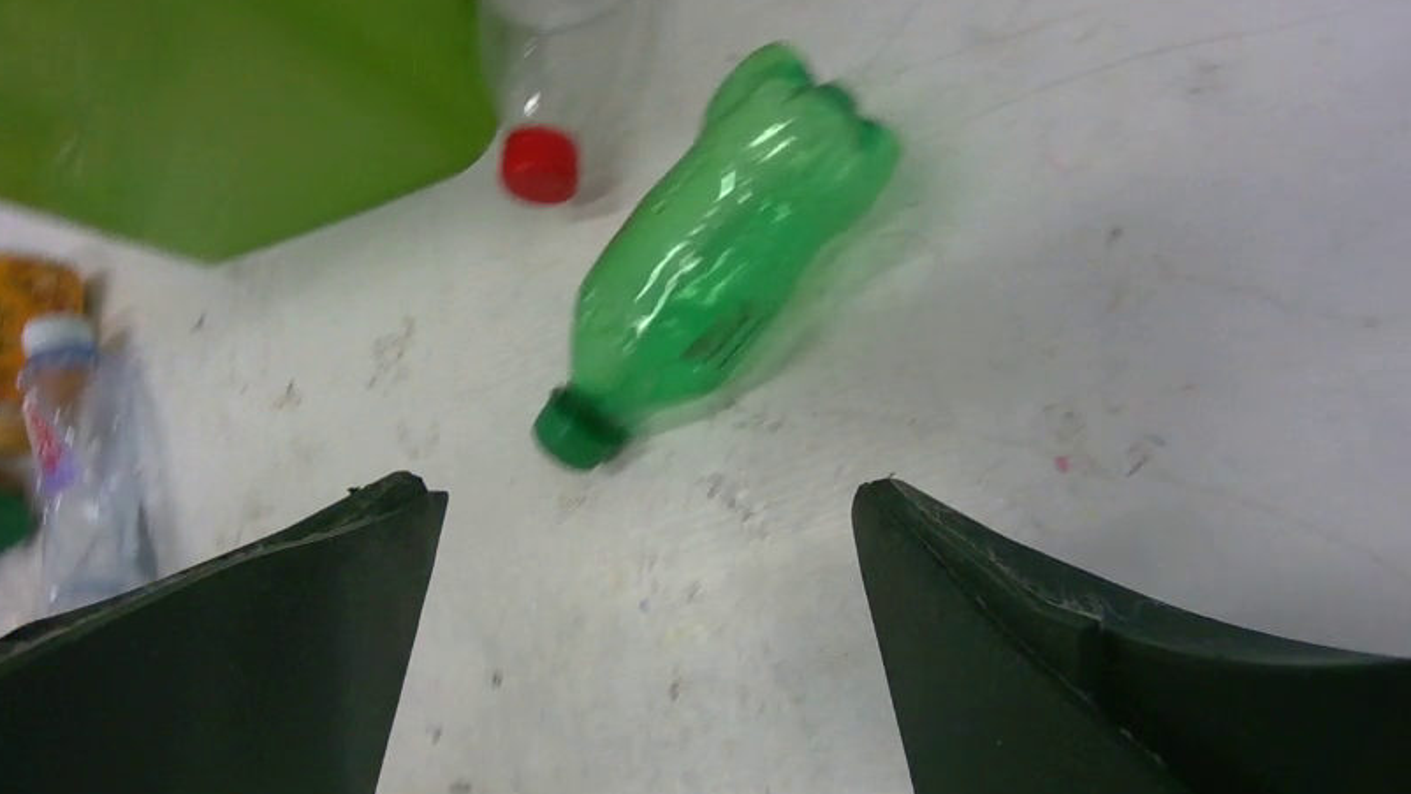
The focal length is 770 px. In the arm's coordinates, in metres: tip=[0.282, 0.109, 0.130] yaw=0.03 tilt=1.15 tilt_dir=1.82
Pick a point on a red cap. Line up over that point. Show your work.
Red cap: at (537, 164)
Where the gripper would land: (808, 528)
Gap right in the image ≈ -0.090 m
Gap up in the image ≈ 0.138 m
Image right, in the arm's axes = (cos(yaw), sin(yaw)) = (cos(0.03), sin(0.03)) = (1.000, 0.030)
Image up, in the arm's axes = (-sin(yaw), cos(yaw)) = (-0.030, 1.000)
Move = gap right · image right + gap up · image up = -0.090 · (1.000, 0.030) + 0.138 · (-0.030, 1.000) = (-0.094, 0.135) m
New position = tip + move = (0.282, 0.109) + (-0.094, 0.135) = (0.188, 0.244) m
Length of the move = √((-0.094)² + 0.135²) = 0.165 m
Lined up already (within 0.02 m)? 0.165 ≥ 0.02, so no
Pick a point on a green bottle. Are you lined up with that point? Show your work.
Green bottle: at (782, 176)
Where the gripper would land: (808, 528)
Gap right in the image ≈ 0.010 m, after correcting for the viewing angle (in raw pixels, the point is left of the landing spot)
Gap up in the image ≈ 0.102 m
Image right, in the arm's axes = (cos(yaw), sin(yaw)) = (cos(0.03), sin(0.03)) = (1.000, 0.030)
Image up, in the arm's axes = (-sin(yaw), cos(yaw)) = (-0.030, 1.000)
Move = gap right · image right + gap up · image up = 0.010 · (1.000, 0.030) + 0.102 · (-0.030, 1.000) = (0.007, 0.102) m
New position = tip + move = (0.282, 0.109) + (0.007, 0.102) = (0.289, 0.211) m
Length of the move = √(0.007² + 0.102²) = 0.102 m
Lined up (within 0.02 m)? 0.102 ≥ 0.02, so no
